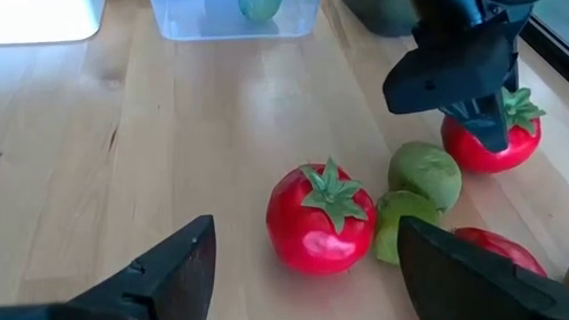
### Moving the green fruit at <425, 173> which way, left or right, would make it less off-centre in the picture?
left

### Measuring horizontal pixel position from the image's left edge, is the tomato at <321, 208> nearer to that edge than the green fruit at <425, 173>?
yes

